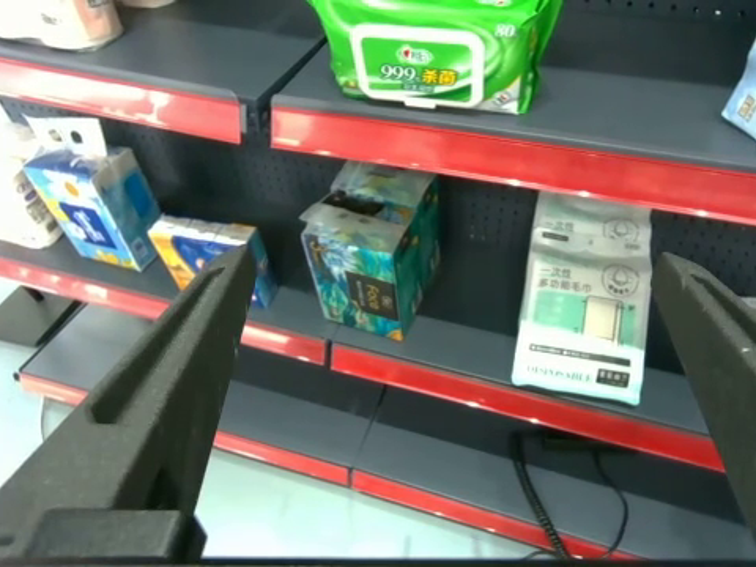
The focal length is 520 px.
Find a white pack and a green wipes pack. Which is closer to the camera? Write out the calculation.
White pack: pixel (589, 292), depth ~ 71.4 cm
Green wipes pack: pixel (427, 55), depth ~ 42.8 cm
Comparison: 42.8 < 71.4
Closer to the camera: green wipes pack
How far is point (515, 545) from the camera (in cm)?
101.6
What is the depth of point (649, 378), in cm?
73.8
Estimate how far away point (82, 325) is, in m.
1.189
